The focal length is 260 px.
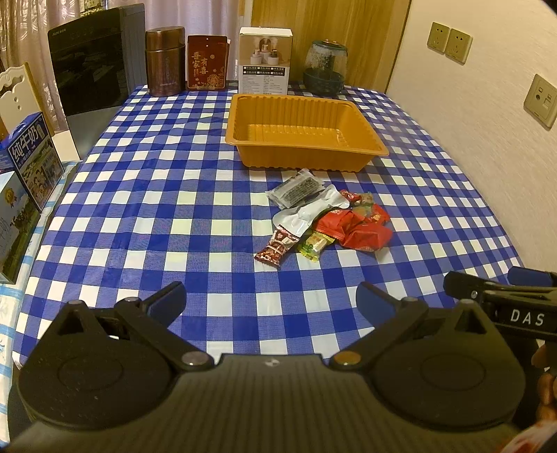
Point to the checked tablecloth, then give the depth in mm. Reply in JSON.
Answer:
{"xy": [157, 209], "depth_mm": 353}

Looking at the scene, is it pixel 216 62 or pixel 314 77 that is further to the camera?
pixel 314 77

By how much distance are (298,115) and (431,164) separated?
33.8 centimetres

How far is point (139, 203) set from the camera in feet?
1.16

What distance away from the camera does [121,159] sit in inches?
16.58

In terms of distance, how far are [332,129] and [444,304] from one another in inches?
17.11

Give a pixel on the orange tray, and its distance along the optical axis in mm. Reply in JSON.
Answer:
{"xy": [303, 134], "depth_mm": 533}

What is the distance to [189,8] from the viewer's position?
1068mm

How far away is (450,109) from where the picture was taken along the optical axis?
53.2 cm

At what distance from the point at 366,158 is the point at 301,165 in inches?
4.52

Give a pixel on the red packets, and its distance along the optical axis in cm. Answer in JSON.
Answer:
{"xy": [362, 233], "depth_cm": 32.7}

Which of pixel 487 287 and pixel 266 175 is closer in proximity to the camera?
pixel 487 287

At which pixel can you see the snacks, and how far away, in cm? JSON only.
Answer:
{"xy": [327, 217], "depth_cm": 34.7}

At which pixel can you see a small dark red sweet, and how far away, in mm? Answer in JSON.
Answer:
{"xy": [277, 245], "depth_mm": 320}

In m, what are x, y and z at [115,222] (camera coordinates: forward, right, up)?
(0.327, -0.226, -0.002)

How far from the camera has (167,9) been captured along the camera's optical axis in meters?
1.04

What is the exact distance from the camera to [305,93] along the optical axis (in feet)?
2.29

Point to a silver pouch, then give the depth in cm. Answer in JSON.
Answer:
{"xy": [306, 212], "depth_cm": 35.4}

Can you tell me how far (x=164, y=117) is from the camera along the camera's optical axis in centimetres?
53.4

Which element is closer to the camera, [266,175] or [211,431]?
[211,431]

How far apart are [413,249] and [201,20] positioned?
157.0cm

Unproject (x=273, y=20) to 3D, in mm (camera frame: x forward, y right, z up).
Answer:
(593, 6, 582)

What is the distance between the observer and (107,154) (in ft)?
1.40
